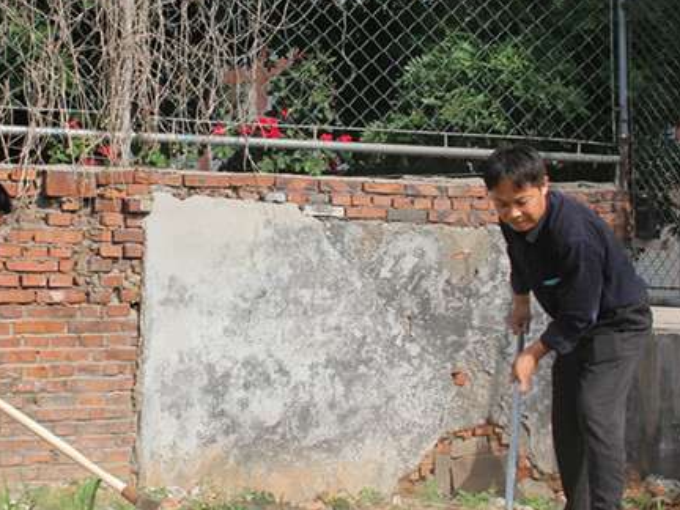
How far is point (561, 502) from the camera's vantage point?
5.50 meters

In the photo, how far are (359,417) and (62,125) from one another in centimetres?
201

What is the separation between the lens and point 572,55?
20.4 ft

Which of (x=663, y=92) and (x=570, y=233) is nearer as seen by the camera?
(x=570, y=233)

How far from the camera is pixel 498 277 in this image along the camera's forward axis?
5.61 m

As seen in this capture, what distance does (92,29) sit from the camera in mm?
4992

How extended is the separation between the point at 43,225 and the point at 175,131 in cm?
81

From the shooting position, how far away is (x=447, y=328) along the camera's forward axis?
5.48m

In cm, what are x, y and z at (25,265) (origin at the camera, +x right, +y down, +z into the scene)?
(-140, 5, 462)

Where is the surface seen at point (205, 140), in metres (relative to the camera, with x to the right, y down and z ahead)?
(-0.64, -0.54, 5.02)

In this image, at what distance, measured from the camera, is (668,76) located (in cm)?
621

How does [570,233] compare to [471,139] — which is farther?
[471,139]

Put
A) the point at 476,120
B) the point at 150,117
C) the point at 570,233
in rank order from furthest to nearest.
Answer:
the point at 476,120
the point at 150,117
the point at 570,233

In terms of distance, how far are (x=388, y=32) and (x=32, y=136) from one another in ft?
6.80

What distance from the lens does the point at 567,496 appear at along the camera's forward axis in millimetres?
4498

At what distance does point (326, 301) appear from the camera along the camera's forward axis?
5208mm

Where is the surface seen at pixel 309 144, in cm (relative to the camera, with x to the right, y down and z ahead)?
(-16, -55, 527)

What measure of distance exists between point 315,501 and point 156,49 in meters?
2.30

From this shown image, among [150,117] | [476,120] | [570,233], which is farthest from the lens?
[476,120]

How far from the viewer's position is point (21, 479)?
180 inches

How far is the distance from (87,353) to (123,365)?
7.0 inches

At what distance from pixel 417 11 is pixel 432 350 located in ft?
6.02

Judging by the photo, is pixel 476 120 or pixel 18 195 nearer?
pixel 18 195
